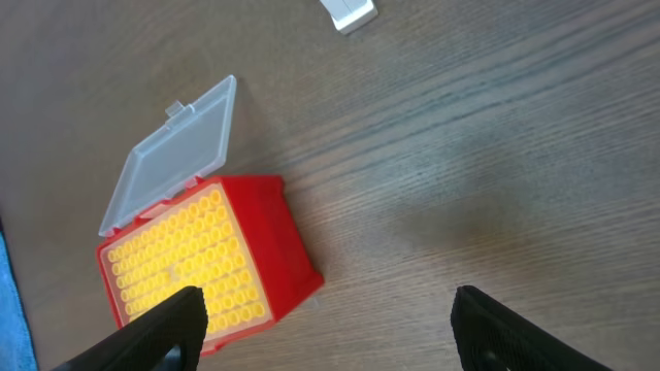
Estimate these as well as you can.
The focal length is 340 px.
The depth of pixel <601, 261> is 16.1 centimeters.
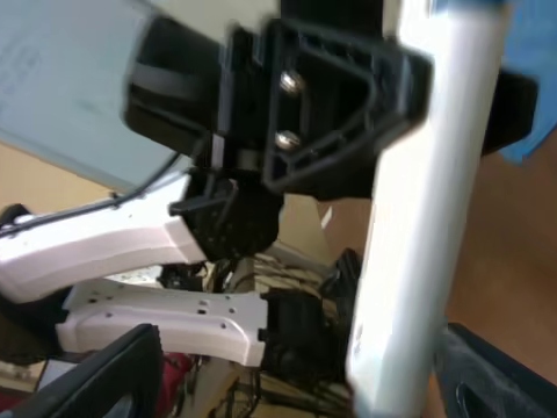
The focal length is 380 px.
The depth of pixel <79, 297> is 37.4 centimeters.
